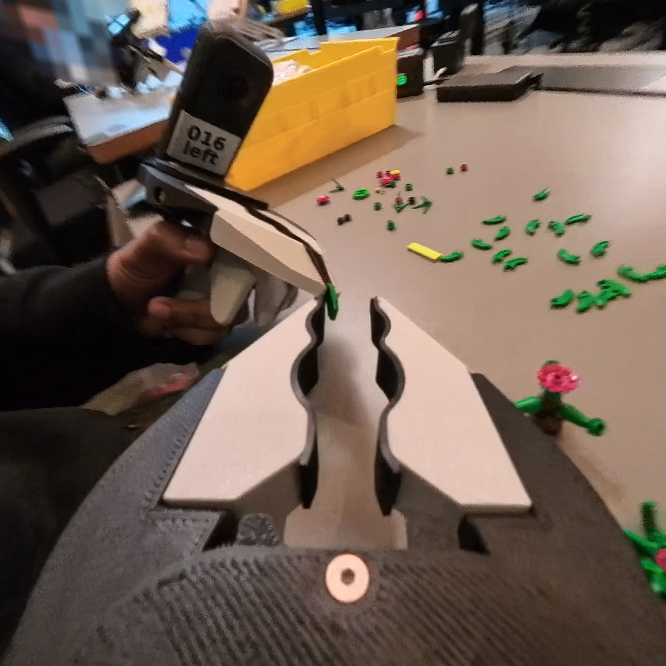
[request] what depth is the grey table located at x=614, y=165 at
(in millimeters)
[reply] 320 millimeters
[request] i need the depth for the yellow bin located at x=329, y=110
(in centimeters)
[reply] 47.3 centimeters
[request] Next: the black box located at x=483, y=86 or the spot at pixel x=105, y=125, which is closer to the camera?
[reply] The black box located at x=483, y=86
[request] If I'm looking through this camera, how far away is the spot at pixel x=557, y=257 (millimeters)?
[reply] 252 millimeters
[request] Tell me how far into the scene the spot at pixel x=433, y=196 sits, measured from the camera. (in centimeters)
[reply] 35.9 centimeters
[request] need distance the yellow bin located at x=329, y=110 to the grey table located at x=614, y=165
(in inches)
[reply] 13.3 inches
